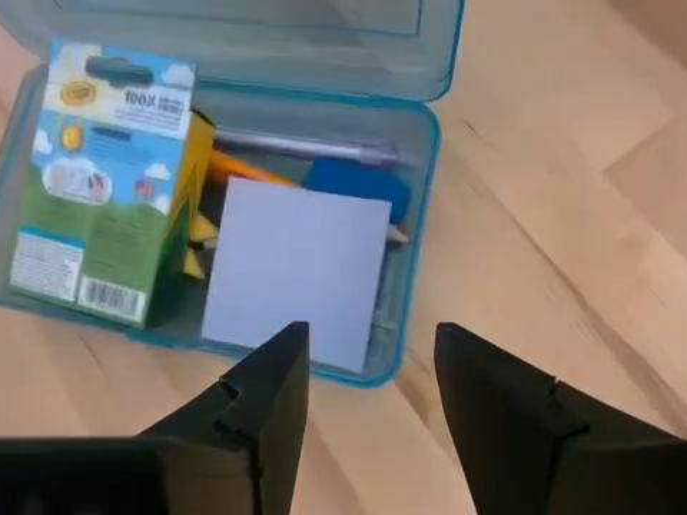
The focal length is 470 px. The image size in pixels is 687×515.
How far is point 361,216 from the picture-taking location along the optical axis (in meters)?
0.209

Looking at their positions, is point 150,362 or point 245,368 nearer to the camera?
point 245,368

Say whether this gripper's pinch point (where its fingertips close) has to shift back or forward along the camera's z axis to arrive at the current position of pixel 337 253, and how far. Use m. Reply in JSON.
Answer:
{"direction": "forward", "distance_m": 0.101}

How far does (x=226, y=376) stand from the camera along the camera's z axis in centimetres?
7.6

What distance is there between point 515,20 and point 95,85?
0.212 meters

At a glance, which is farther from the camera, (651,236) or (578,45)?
(578,45)

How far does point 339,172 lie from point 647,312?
0.156 metres

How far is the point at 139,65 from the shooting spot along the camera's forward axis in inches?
8.06

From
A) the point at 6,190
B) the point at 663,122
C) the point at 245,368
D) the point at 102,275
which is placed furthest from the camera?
the point at 6,190

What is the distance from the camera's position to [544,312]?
212 millimetres

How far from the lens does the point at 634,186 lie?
220 millimetres

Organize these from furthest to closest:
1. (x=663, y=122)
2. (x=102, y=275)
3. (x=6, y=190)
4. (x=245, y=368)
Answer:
(x=6, y=190)
(x=663, y=122)
(x=102, y=275)
(x=245, y=368)

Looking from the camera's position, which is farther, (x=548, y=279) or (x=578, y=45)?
(x=578, y=45)

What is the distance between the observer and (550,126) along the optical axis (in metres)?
0.231

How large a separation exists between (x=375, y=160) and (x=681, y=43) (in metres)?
0.162

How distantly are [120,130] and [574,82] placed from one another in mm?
219

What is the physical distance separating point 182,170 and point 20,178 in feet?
0.423

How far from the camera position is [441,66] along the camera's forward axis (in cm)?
24.4

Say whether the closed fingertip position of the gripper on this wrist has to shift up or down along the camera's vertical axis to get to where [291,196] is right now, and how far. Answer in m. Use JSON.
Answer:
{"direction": "up", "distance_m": 0.047}

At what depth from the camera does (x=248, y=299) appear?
21.7 cm

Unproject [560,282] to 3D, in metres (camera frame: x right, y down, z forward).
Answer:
(0.099, 0.012, 0.214)

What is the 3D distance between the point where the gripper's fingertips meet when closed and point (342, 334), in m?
0.101

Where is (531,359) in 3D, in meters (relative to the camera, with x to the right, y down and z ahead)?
(0.084, 0.046, 0.208)

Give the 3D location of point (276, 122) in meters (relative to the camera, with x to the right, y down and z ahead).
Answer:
(-0.036, -0.072, 0.248)

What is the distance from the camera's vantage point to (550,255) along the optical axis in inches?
8.55

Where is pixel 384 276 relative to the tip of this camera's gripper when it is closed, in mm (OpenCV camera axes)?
(11, -10, 114)

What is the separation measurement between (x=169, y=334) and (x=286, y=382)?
17.4 centimetres
